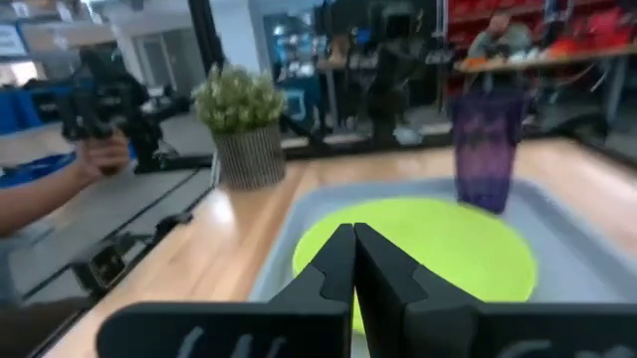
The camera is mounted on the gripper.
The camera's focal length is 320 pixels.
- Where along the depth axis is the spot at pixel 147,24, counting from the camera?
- 3.995 meters.
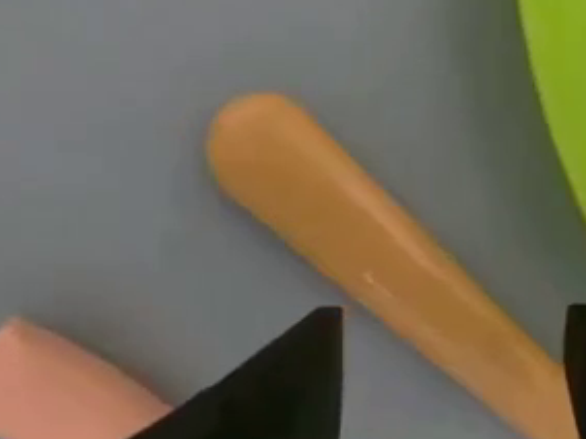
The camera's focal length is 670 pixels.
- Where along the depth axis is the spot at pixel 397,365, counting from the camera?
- 0.130 meters.
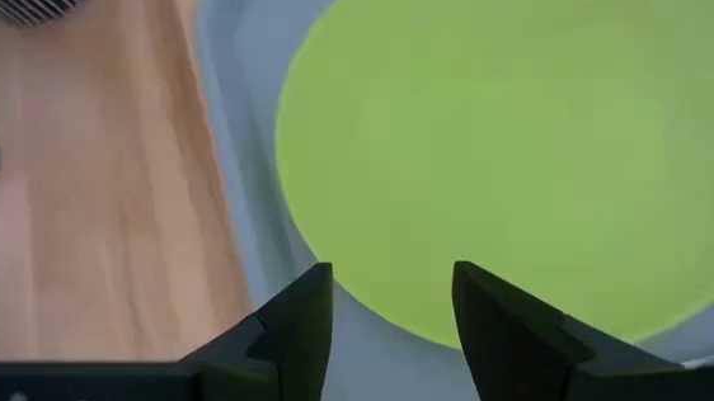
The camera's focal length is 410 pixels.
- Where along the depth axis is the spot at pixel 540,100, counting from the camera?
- 0.226 meters.
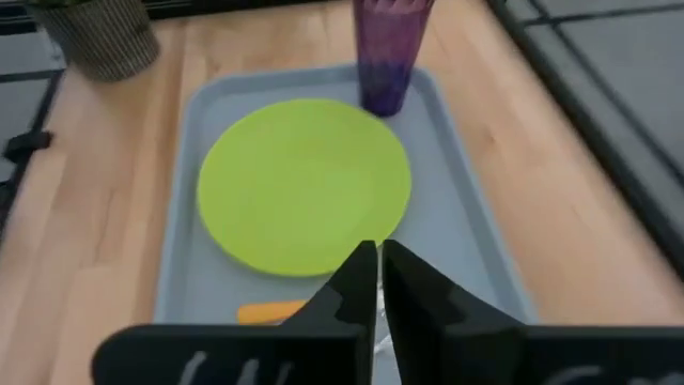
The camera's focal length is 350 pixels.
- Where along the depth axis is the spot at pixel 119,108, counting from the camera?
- 0.495 meters.
